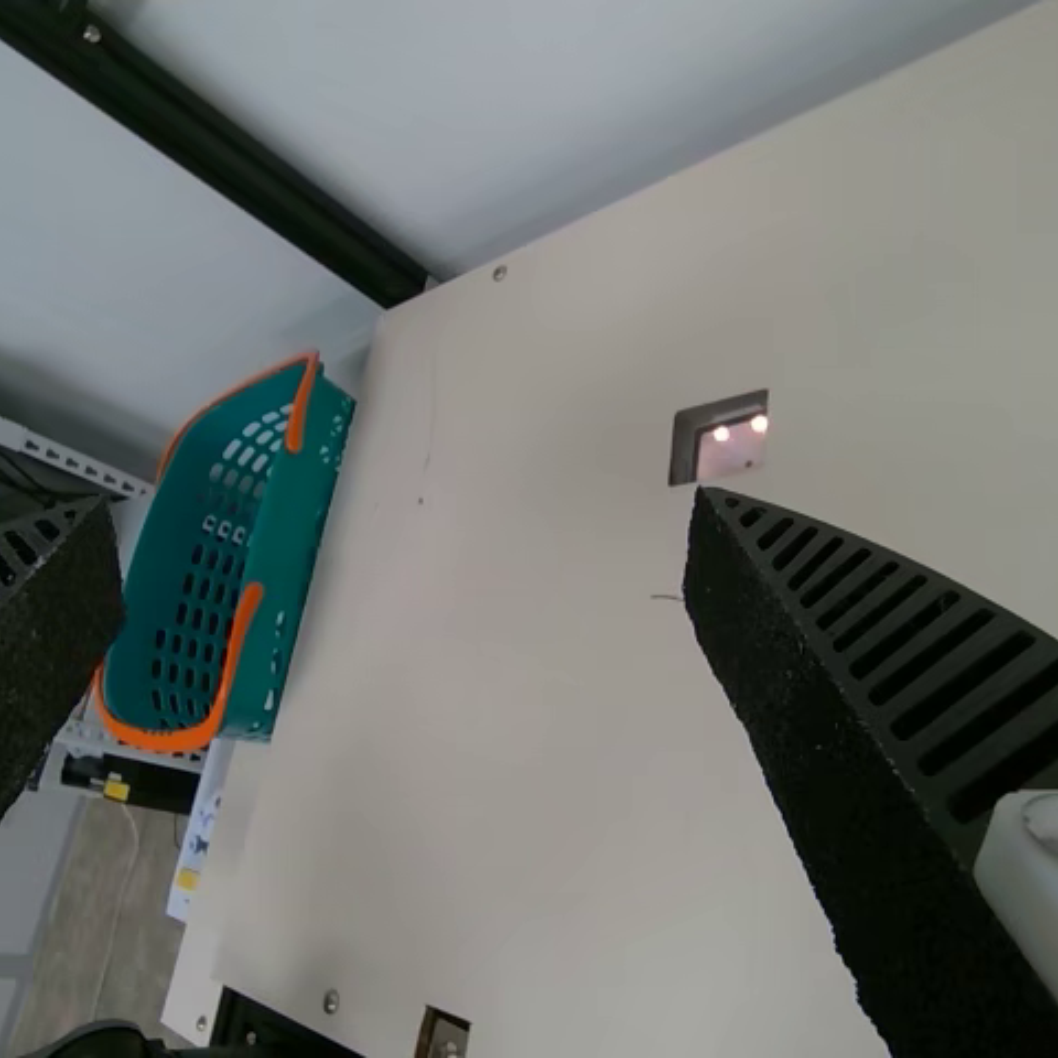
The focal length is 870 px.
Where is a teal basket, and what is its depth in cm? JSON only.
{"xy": [195, 671], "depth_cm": 92.3}
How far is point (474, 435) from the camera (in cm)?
67.1
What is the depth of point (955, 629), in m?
0.07
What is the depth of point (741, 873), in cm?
40.2
